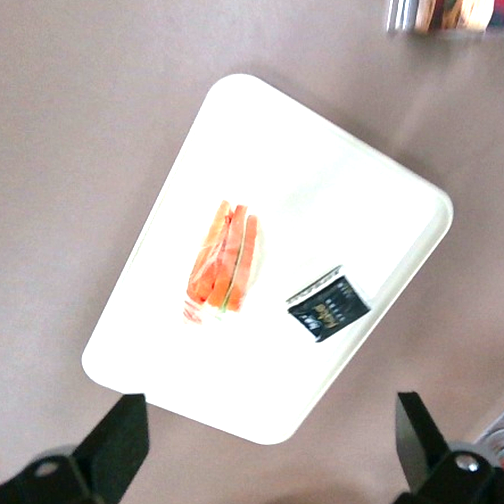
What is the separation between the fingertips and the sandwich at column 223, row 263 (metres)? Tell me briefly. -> Approximately 0.233 m.
